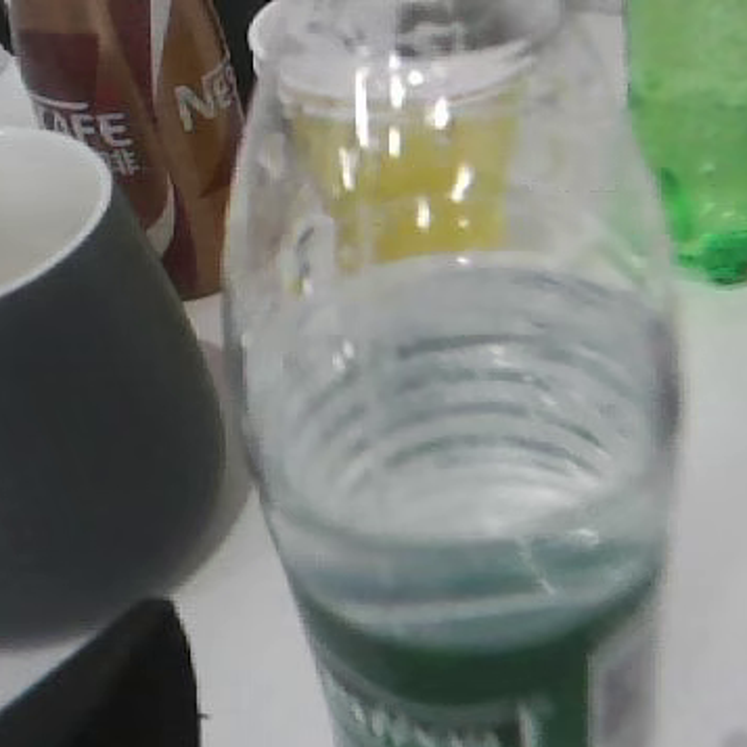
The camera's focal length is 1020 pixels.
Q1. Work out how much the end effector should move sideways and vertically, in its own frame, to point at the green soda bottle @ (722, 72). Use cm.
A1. right 5.9 and up 5.6

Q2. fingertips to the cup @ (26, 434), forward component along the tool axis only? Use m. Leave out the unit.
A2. 0.063

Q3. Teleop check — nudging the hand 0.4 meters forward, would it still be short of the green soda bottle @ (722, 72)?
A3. no

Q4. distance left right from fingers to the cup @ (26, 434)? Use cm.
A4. left 7.8

